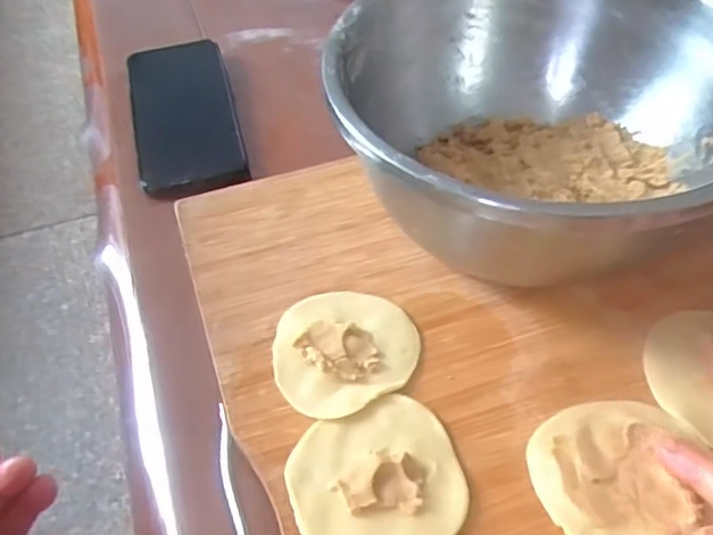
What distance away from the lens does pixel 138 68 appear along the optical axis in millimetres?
547

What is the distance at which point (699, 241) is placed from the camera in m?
0.414

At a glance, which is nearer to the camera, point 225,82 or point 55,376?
point 225,82

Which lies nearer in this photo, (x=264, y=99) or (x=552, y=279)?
(x=552, y=279)

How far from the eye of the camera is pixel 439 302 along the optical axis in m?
0.393

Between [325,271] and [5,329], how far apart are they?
28.88 inches

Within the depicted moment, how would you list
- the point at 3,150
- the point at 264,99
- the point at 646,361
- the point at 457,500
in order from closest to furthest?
the point at 457,500, the point at 646,361, the point at 264,99, the point at 3,150

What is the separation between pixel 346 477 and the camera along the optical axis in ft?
1.052

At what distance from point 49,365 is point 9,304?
0.450ft

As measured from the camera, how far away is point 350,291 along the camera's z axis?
1.301ft

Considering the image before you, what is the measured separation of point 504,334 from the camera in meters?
0.379

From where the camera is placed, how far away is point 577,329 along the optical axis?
37.9 cm

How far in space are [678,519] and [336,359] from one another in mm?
168

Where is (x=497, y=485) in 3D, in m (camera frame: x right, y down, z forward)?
(0.064, 0.099, 0.323)

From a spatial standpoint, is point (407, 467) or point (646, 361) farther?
point (646, 361)

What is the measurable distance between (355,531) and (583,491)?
0.103 metres

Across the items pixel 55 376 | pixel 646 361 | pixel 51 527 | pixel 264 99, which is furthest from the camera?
pixel 55 376

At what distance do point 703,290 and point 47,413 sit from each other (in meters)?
0.788

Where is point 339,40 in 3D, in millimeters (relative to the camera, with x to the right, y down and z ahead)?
(-10, -126, 388)

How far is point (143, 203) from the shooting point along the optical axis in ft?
1.552

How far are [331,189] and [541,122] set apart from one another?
0.496 ft

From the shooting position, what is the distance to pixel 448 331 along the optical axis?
1.248ft

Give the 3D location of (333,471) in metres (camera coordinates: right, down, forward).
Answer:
(-0.011, 0.095, 0.326)
